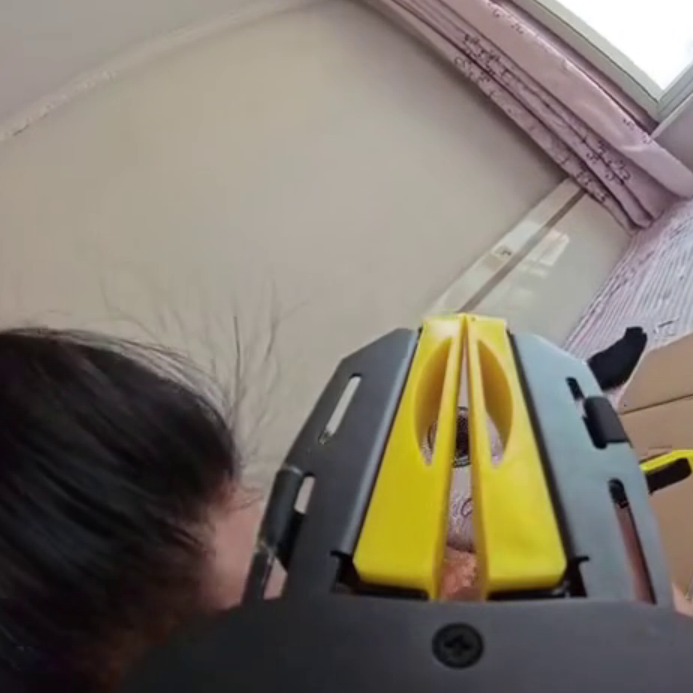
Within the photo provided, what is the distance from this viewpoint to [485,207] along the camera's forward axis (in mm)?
2628

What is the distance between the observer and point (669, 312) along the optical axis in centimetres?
133.1

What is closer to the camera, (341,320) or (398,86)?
(341,320)

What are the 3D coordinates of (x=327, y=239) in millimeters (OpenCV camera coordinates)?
(-123, -632, 2473)

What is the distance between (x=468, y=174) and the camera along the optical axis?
106.83 inches

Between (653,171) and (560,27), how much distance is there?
1.490 m

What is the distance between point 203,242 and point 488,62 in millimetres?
2523

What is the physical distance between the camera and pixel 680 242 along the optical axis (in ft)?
5.683

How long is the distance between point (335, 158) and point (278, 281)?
3.196 ft

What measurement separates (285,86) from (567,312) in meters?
2.620

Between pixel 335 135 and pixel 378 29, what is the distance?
150.7 cm

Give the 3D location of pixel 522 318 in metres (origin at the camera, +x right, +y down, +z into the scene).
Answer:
(0.987, -0.154, 2.209)

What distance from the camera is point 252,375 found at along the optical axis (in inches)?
86.49

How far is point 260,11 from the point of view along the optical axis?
3.042 meters

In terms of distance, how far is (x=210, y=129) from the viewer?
2673mm

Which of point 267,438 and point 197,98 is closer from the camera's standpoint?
point 267,438

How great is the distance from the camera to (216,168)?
2574 millimetres

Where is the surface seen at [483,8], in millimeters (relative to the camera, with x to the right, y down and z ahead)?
(888, -2570, 2429)

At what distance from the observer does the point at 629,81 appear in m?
2.300

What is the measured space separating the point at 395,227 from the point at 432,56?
6.396 feet
